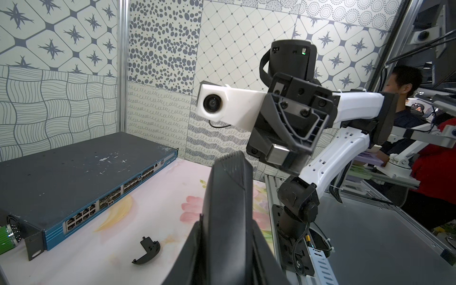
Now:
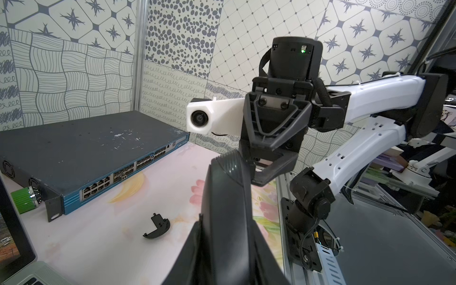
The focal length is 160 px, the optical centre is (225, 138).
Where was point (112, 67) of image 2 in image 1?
[95, 91]
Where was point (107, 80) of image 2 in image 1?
[91, 104]
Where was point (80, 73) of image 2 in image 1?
[61, 101]
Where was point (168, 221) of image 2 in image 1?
[159, 243]
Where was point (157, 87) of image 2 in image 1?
[142, 106]
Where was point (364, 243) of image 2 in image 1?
[354, 240]
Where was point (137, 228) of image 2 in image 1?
[125, 254]
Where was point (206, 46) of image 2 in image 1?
[188, 64]
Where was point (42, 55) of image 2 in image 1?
[20, 86]
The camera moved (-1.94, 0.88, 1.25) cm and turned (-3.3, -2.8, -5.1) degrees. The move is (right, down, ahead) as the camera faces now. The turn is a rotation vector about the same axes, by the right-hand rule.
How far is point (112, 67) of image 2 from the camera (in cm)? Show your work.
Match in image 1: (95, 91)
Lens distortion: small
With the camera's turn undone = (95, 91) rotated by (3.3, 2.8, 5.1) degrees = (110, 72)
Shift in y = 72 - 67 = 5 px, too small to triangulate
Depth ≈ 64.9 cm
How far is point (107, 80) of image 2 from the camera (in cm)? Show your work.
Match in image 1: (91, 104)
Lens distortion: small
With the camera's turn undone = (91, 104) rotated by (3.3, 2.8, 5.1) degrees = (106, 84)
Shift in y = 84 - 80 = 4 px, too small to triangulate
Depth ≈ 64.6 cm
